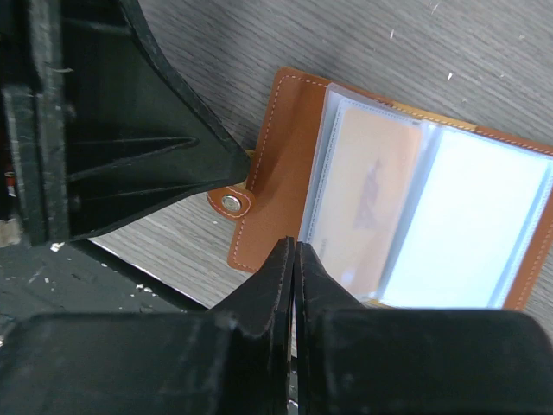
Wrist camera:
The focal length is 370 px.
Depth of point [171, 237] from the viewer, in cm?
around 21.0 cm
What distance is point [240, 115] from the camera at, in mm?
around 192 mm
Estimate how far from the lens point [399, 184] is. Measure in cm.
around 18.4 cm
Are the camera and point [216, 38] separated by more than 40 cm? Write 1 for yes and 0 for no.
0
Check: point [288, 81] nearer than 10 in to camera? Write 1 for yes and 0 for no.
1
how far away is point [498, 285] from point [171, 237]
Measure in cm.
around 17.9 cm
